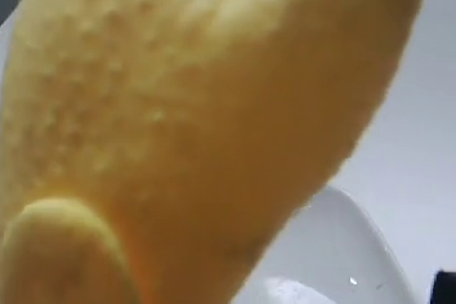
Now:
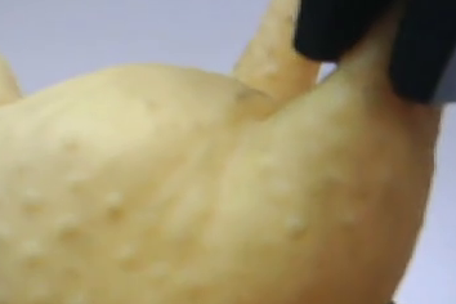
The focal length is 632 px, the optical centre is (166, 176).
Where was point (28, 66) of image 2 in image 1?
hidden
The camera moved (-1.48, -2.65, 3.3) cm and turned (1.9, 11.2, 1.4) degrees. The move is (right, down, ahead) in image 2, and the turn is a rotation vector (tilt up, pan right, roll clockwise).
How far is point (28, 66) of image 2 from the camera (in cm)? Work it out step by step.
In image 1: hidden, so can't triangulate
Estimated depth ≈ 48.1 cm
